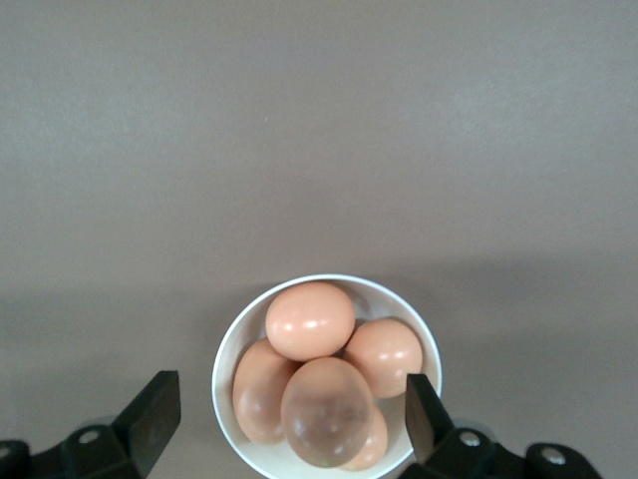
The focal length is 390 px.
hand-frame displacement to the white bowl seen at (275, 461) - Left: 1.3 centimetres, down: 5.9 centimetres and forward: 3.0 centimetres
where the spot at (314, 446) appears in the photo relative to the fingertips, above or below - Below
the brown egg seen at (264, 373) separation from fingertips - 3.3 centimetres
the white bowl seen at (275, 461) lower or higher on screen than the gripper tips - Lower
